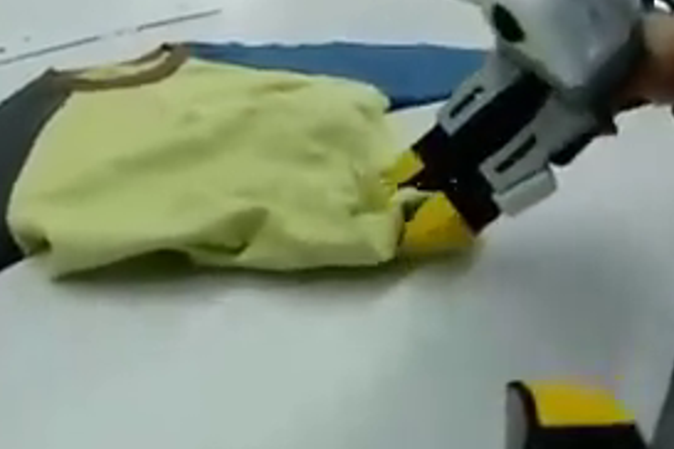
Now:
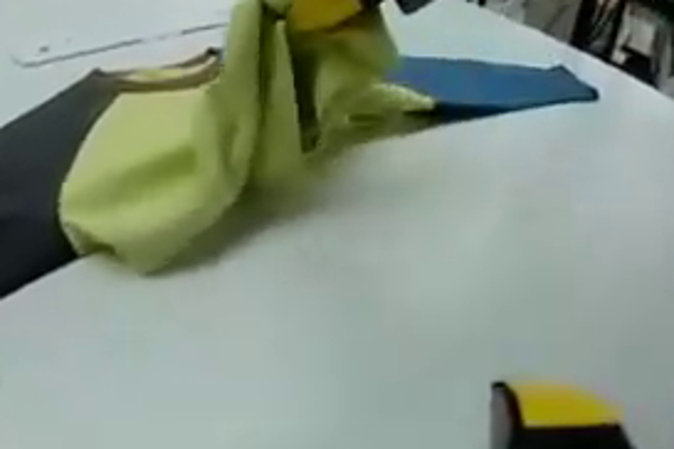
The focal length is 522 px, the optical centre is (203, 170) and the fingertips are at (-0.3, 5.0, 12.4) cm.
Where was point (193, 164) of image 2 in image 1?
[144, 161]
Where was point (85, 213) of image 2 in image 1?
[34, 213]
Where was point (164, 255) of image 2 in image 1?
[116, 254]
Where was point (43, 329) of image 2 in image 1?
out of view
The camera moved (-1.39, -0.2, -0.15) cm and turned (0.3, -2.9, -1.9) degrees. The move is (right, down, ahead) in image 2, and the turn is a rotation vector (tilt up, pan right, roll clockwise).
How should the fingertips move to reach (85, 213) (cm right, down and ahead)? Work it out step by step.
Same point in image 1: (34, 213)
Lens distortion: too large to triangulate
Depth ≈ 29.0 cm
Right of the camera = (x − centre x) × depth ÷ focal length = (85 − 203) × 29.0 ÷ 522 = -6.6 cm
Down from the camera = (y − centre y) × depth ÷ focal length = (213 − 170) × 29.0 ÷ 522 = 2.4 cm
From the fingertips = (right, down, depth) − fingertips = (-6.6, 2.4, 29.0) − (-0.3, 5.0, 12.4) = (-6.3, -2.6, 16.6) cm
Is that point where the fingertips would close? no
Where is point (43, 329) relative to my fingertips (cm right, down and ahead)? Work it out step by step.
Same point in image 1: out of view, so can't triangulate
Depth ≈ 23.1 cm
Right of the camera ≈ -7.6 cm
Down from the camera ≈ 7.5 cm
From the fingertips = (right, down, depth) − fingertips = (-7.6, 7.5, 23.1) − (-0.3, 5.0, 12.4) = (-7.3, 2.5, 10.7) cm
Is that point where the fingertips would close? no
